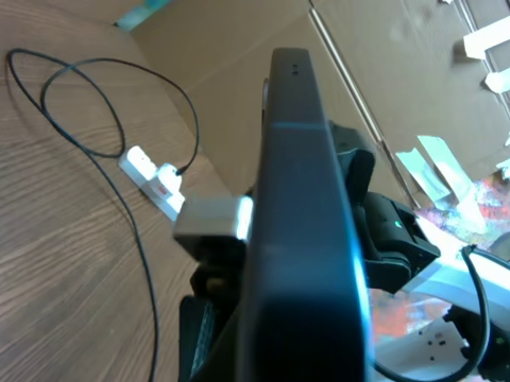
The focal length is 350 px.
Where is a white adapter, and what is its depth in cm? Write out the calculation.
Pixel: (157, 180)
Edges: (143, 192), (171, 164)
Apparent size = √((171 - 143)² + (192 - 164)²) = 40 px
Actual size ≈ 7.0 cm
Distance from the camera = focal length · actual size / apparent size = 350 · 7.0 / 40 = 61.2 cm
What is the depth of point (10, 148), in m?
0.42
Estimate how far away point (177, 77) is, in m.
0.95
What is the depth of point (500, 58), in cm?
83.1
